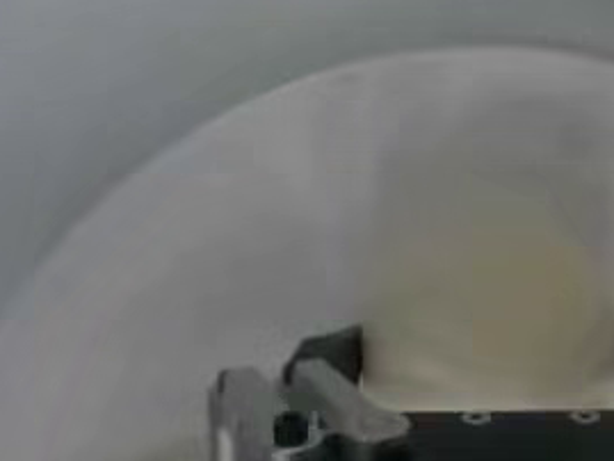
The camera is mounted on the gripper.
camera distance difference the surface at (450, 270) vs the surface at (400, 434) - 0.082 metres
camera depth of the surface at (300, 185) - 0.222 metres
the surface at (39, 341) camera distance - 0.225 metres
